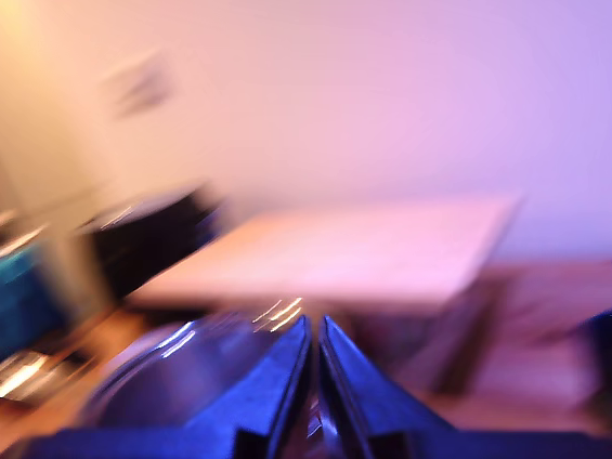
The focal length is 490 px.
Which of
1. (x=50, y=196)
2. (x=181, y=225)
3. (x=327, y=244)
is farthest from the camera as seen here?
(x=50, y=196)

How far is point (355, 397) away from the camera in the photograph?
0.289ft

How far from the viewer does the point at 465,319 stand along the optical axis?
0.621 metres

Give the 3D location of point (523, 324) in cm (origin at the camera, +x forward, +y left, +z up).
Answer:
(58.0, -25.4, -11.1)

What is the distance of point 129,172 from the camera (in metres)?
1.040

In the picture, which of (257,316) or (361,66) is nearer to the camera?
(257,316)

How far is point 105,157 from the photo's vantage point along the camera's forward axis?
3.465 ft

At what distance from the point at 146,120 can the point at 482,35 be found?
0.629m

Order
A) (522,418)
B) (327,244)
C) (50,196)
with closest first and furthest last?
(522,418) → (327,244) → (50,196)

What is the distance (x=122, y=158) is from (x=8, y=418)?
54.0cm

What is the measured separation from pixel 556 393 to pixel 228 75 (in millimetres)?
682

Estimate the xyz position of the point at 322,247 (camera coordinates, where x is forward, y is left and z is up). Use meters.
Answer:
(0.634, -0.021, -0.023)

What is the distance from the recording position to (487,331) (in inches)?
23.05

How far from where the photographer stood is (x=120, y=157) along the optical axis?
3.400 ft

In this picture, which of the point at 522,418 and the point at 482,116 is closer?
the point at 522,418

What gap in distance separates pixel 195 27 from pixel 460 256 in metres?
0.618

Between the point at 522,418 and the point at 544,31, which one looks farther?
the point at 544,31

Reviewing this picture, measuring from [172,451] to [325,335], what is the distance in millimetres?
64

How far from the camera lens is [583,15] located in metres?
0.615

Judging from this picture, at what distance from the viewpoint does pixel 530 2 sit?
633 millimetres

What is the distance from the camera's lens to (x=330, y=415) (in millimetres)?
102

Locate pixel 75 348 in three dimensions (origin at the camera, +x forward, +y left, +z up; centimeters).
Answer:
(84.7, 39.3, -20.3)

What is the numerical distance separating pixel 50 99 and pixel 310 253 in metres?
0.777
